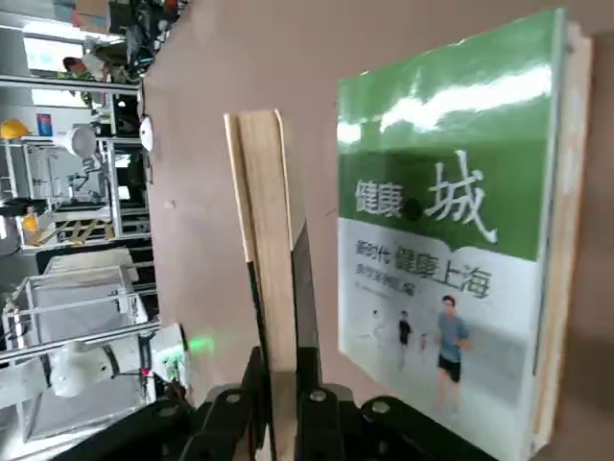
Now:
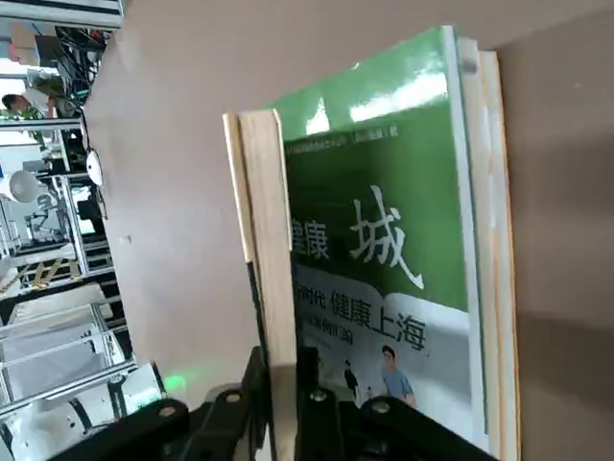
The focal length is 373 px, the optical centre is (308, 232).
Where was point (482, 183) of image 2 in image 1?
[564, 153]
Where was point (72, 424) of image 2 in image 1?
[103, 368]
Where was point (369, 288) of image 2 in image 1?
[439, 243]
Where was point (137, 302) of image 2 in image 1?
[172, 267]
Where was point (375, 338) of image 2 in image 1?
[437, 289]
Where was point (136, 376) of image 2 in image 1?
[164, 333]
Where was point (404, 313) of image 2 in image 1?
[471, 265]
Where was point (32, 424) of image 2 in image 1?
[69, 360]
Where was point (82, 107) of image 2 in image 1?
[141, 74]
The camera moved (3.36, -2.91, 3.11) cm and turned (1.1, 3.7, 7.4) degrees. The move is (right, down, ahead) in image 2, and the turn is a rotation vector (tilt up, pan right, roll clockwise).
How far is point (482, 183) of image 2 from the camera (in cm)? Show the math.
Match in image 1: (564, 153)
Lens distortion: small
Without the rotation = (564, 153) rotated by (-1.1, -3.7, -7.4) degrees = (518, 134)
Shift in y = 134 − 183 = -49 px
Pixels from centre = 134 − 232 = -98 px
Depth = (focal length × move down − pixels from centre × move ahead) / shift = (373 × (-2.91) − (-98) × 3.11) / (-49) = (-1085.43 − (-304.78)) / (-49) = -780.65 / (-49) = 15.9 cm
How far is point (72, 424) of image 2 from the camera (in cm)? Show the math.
Match in image 1: (103, 368)
Lens distortion: small
Without the rotation = (103, 368) rotated by (-1.1, -3.7, -7.4) degrees = (90, 410)
Shift in x = 90 − 72 = 18 px
Pixels from centre = 90 − 308 = -218 px
Depth = (focal length × move right − pixels from centre × move ahead) / shift = (373 × 3.36 − (-218) × 3.11) / 18 = (1253.28 − (-677.98)) / 18 = 1931.26 / 18 = 107.3 cm
